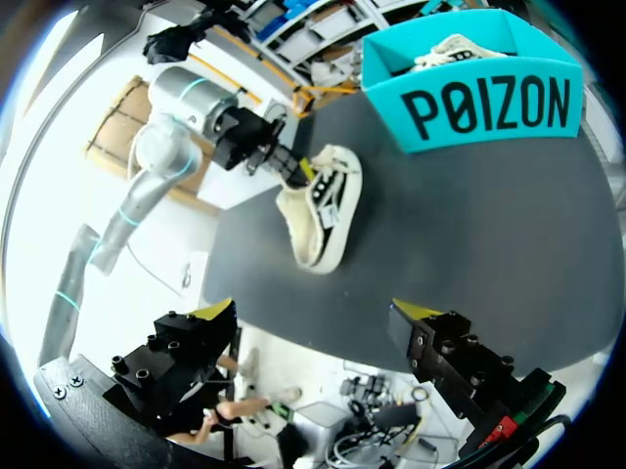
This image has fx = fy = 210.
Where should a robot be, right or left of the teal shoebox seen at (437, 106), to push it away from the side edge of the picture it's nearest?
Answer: Right
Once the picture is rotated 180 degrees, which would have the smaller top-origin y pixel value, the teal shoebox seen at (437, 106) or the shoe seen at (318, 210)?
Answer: The shoe
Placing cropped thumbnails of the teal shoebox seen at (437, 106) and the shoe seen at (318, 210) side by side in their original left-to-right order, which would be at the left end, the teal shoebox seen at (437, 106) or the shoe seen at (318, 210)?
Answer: The shoe
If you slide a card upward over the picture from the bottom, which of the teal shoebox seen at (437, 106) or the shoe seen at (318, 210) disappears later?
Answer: The teal shoebox
